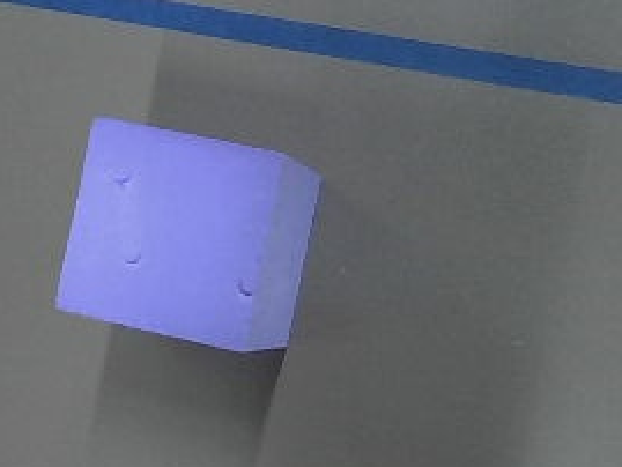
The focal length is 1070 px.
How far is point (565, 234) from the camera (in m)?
0.353
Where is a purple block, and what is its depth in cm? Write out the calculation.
Pixel: (188, 234)
Edges: (168, 334), (208, 140)
Size in the image = √((208 - 168)² + (334 - 140)²) = 198 px
Actual size ≈ 5.9 cm
Depth = focal length · actual size / size in the image = 1070 · 5.9 / 198 = 31.9 cm
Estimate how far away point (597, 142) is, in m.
0.351
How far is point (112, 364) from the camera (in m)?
0.388
